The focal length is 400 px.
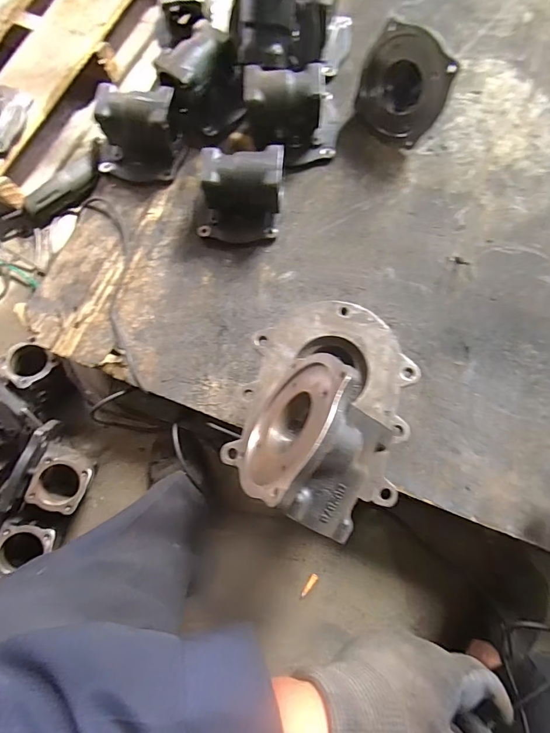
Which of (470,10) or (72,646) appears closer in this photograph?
(72,646)

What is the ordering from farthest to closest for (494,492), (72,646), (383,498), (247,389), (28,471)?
(28,471) > (494,492) > (247,389) > (383,498) > (72,646)

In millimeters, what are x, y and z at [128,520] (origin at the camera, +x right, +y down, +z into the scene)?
(-152, 161, 419)

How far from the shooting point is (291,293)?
685mm

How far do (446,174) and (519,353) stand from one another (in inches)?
13.36

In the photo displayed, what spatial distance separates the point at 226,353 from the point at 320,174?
0.370m

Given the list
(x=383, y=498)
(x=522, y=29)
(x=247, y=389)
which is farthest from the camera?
(x=522, y=29)

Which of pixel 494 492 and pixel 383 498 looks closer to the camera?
pixel 383 498

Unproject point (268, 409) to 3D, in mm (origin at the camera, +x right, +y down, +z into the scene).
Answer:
(-8, 51, 469)

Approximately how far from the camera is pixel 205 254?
0.708m

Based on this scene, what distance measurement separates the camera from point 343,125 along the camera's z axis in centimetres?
75.6

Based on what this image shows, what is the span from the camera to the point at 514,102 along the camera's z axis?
2.450ft

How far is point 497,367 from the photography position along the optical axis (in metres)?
0.631

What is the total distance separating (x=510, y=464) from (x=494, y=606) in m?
0.240

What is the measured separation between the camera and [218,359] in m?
0.664

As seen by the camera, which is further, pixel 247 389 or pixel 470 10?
pixel 470 10

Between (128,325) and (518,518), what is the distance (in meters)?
0.668

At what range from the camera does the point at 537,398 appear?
24.18 inches

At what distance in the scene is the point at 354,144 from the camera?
0.745 meters

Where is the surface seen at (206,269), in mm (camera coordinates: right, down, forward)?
(-120, -170, 703)

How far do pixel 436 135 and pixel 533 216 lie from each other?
0.226 metres

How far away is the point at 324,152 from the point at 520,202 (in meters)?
0.351

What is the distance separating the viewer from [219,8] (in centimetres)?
83.8
